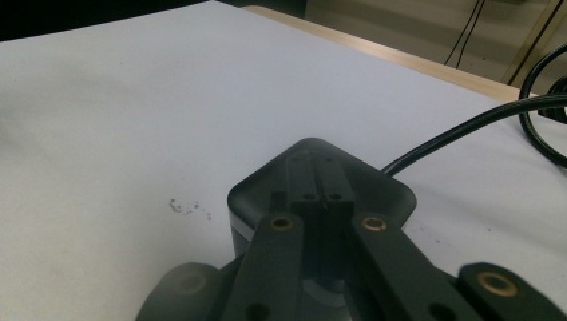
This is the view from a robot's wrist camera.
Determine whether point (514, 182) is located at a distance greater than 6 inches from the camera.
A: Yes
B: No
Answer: A
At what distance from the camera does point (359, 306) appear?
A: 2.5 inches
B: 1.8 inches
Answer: A
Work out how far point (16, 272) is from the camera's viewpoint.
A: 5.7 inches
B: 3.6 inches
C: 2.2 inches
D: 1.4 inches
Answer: A
